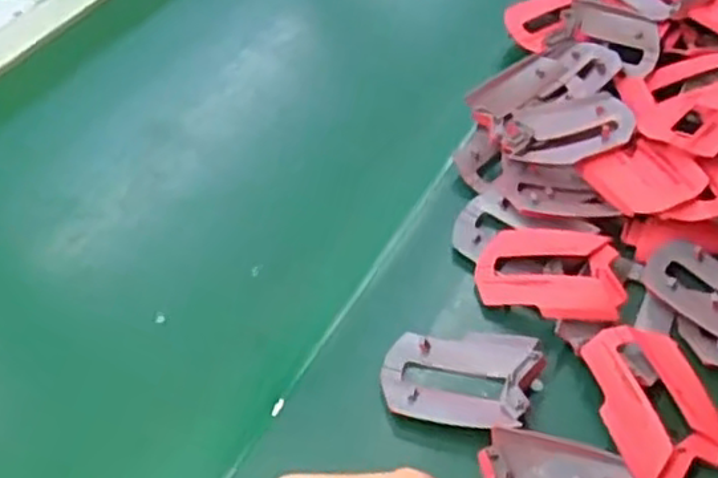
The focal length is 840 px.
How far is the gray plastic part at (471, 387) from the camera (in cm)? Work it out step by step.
Edge pixels: (380, 368), (538, 376)
Physical span ≈ 8.4 cm
Span in pixels = √((538 - 380)² + (376 - 368)²) = 158 px
Depth = focal length × physical span / span in pixels = 840 × 8.4 / 158 = 44.7 cm
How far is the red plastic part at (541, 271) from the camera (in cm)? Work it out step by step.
Edge pixels: (474, 277), (627, 291)
Physical span ≈ 8.7 cm
Span in pixels = √((627 - 474)² + (291 - 277)²) = 154 px
Depth = focal length × physical span / span in pixels = 840 × 8.7 / 154 = 47.5 cm
